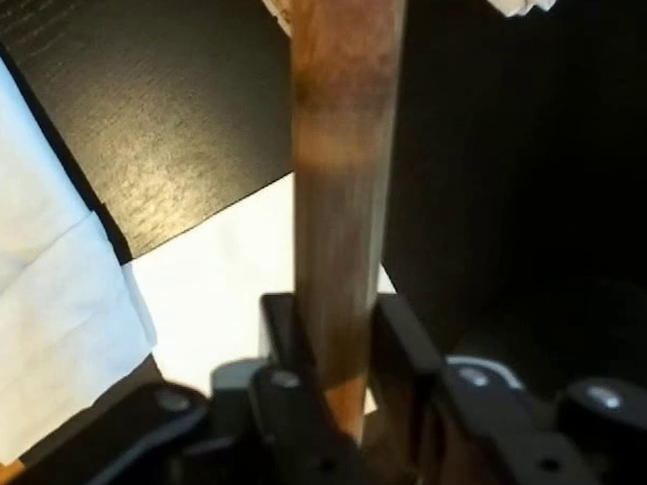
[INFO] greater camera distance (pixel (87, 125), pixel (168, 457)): pixel (87, 125)
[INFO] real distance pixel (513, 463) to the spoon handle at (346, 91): 0.069 metres
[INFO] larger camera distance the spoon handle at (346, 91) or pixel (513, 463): the spoon handle at (346, 91)
